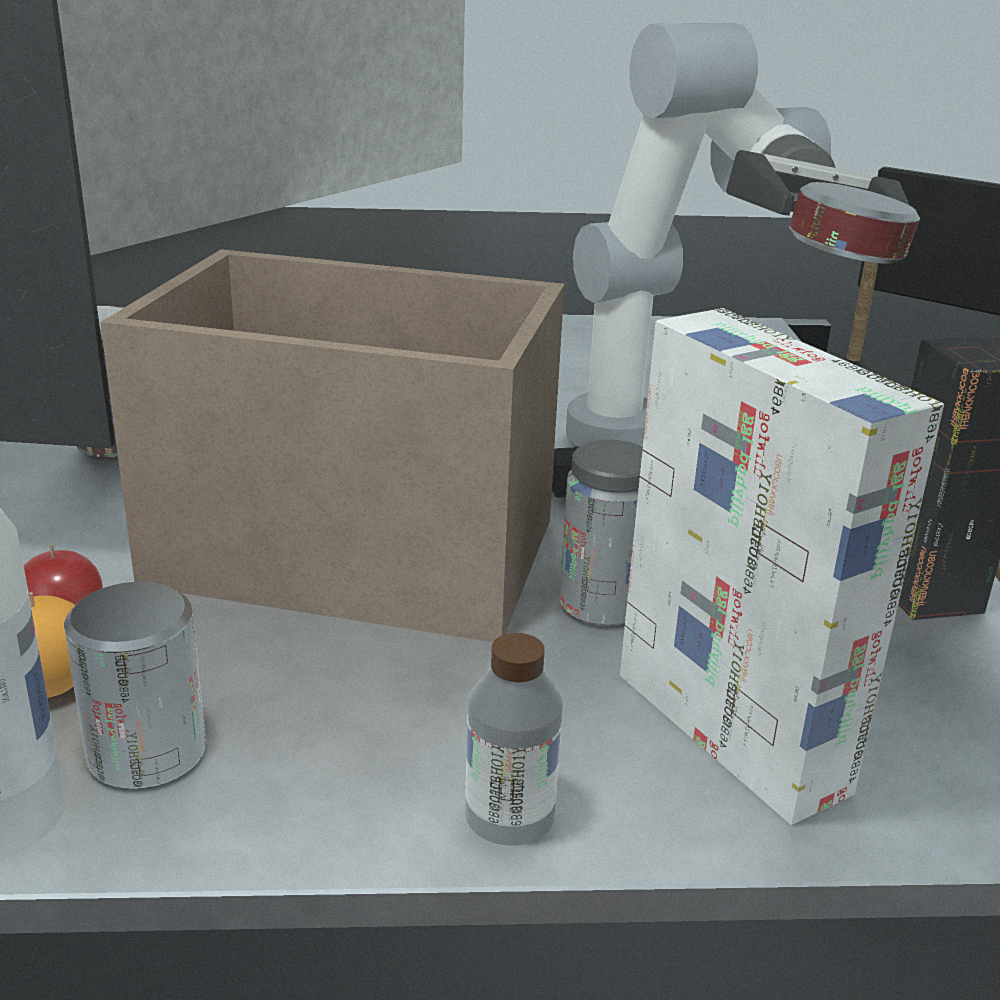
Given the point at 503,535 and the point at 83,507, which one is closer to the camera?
the point at 503,535

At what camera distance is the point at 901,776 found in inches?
29.73

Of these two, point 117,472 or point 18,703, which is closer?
point 18,703

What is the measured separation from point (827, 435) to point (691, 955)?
120.2 centimetres

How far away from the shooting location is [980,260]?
221.0 cm

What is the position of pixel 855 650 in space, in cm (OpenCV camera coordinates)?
(20.4, 8.6, 66.7)

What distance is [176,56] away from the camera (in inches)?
179.00

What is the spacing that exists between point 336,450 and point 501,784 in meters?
0.28

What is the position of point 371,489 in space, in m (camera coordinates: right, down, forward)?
(-0.093, -0.008, 0.837)

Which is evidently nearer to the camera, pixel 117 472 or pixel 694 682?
pixel 694 682

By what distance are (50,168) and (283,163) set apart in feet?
15.21

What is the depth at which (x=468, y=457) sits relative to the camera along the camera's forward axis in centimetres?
80.8

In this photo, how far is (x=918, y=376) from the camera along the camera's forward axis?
890mm

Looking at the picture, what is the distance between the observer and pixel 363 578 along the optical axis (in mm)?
874

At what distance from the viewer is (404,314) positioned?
3.196 feet

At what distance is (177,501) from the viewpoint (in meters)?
0.88

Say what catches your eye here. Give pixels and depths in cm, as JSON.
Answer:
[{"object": "jar", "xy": [600, 531], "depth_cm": 85.4}, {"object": "bottle", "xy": [513, 745], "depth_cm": 65.3}]

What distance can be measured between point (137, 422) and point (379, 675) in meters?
0.26
